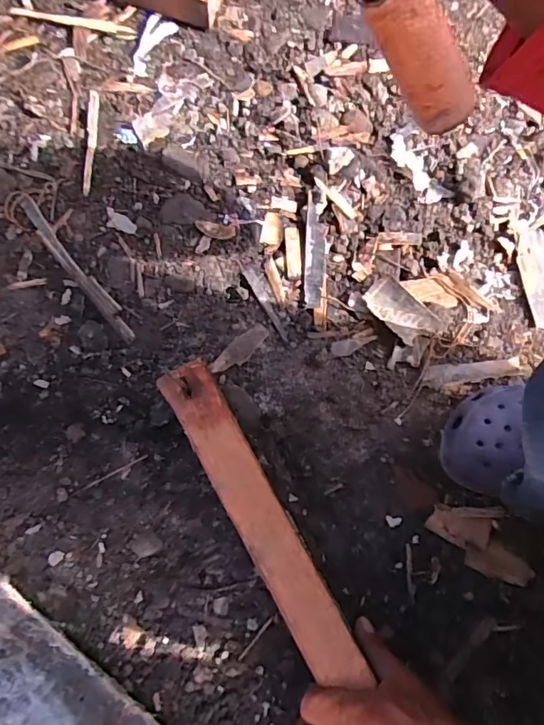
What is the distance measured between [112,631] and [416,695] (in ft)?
0.789

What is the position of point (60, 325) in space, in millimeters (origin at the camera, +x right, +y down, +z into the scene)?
(-200, -35, 464)

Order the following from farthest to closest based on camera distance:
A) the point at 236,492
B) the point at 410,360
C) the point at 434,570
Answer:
1. the point at 410,360
2. the point at 434,570
3. the point at 236,492

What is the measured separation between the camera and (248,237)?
1.709ft

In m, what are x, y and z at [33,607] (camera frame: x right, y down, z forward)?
(-0.180, 0.185, 0.371)

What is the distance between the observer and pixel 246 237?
20.50 inches

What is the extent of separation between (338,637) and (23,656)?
0.235m

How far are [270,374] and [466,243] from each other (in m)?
0.270

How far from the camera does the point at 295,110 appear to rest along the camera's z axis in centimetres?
55.7

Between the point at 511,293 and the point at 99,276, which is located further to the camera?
the point at 511,293

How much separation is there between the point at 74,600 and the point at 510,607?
1.260 feet

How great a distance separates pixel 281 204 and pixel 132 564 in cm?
38.5

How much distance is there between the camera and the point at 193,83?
1.794ft

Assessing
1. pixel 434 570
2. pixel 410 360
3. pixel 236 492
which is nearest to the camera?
pixel 236 492

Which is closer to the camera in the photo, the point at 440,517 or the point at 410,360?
the point at 440,517

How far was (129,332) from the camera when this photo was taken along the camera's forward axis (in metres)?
0.469

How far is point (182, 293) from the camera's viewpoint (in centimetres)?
49.4

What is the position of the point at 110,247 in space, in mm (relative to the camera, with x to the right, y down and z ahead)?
(-163, -116, 494)

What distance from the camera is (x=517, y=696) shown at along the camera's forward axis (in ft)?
1.438

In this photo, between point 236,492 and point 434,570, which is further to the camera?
point 434,570

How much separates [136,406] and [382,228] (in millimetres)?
327

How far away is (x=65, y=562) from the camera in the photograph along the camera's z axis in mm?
401

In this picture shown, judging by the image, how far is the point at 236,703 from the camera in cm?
39.8
